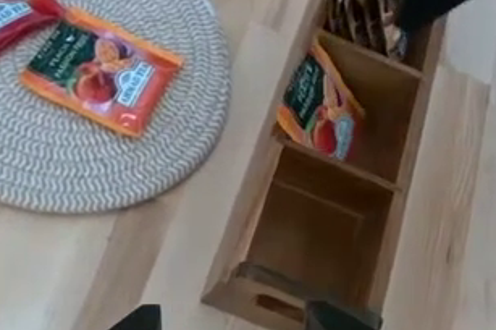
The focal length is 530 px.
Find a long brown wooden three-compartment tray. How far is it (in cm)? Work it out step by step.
Pixel: (309, 241)
Opposite edges: (259, 147), (405, 189)
Apparent size = √((405 − 259)² + (189 − 147)²) = 152 px
Physical size ≈ 7.9 cm
Depth = focal length × physical size ÷ apparent size = 530 × 7.9 ÷ 152 = 27.5 cm
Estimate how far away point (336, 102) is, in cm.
30.2
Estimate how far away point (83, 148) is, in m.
0.297
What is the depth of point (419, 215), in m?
0.325
